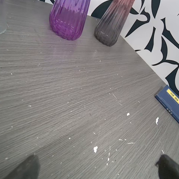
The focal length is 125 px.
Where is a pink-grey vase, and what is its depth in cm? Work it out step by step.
Pixel: (117, 17)
Endpoints: (109, 6), (127, 16)
Span in pixels = √((127 - 109)² + (16 - 6)²) = 21 px
True span ≈ 7.7 cm
Distance = focal length · true span / span in pixels = 125 · 7.7 / 21 = 45.8 cm
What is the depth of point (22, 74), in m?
0.238
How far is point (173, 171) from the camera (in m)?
0.077
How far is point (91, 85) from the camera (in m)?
0.322
